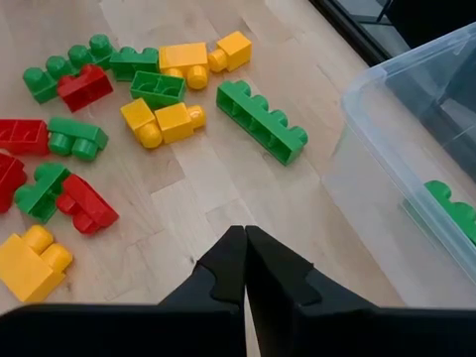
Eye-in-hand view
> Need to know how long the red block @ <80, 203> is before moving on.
0.063 m
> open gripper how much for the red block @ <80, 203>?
0.038 m
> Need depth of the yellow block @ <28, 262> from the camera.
0.315 m
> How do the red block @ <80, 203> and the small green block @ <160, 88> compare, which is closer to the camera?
the red block
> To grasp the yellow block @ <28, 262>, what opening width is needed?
0.068 m
